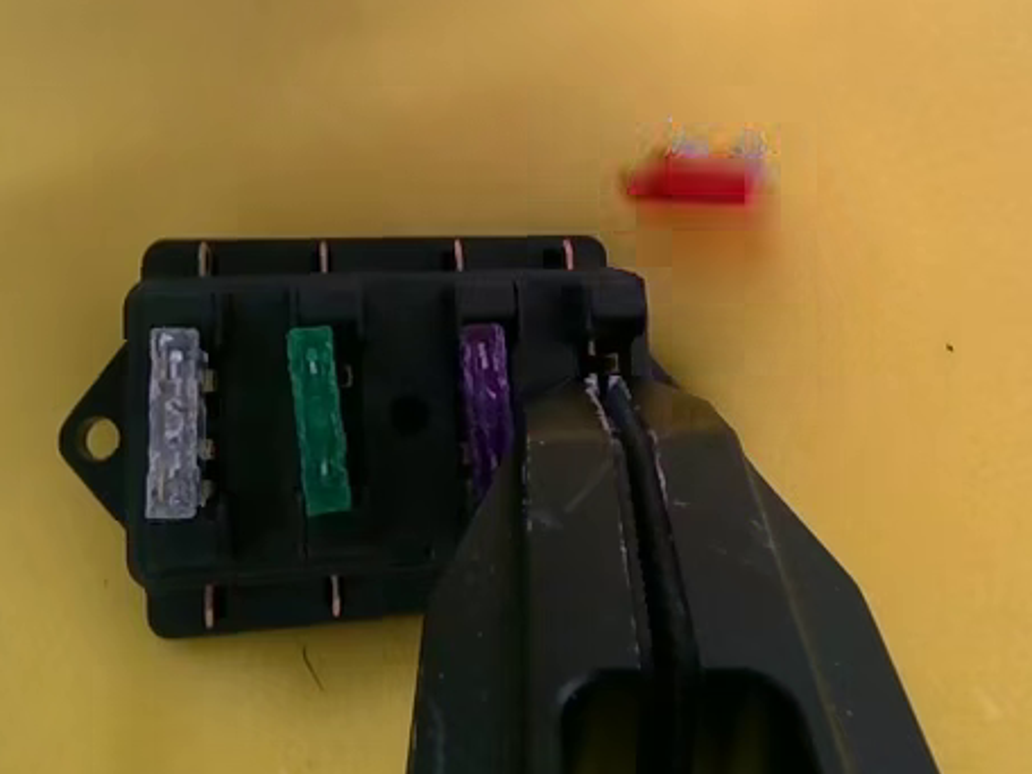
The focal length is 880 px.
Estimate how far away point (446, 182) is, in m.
0.14
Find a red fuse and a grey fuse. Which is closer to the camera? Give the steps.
Red fuse: pixel (691, 184), depth ≈ 13.4 cm
Grey fuse: pixel (177, 424), depth ≈ 11.1 cm
Comparison: 11.1 < 13.4
Closer to the camera: grey fuse
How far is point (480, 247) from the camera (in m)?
0.13
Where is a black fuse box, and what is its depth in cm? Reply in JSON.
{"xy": [349, 444], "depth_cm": 11.4}
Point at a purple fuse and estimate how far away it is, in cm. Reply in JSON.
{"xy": [483, 401], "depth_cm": 11.5}
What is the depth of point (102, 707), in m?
0.11
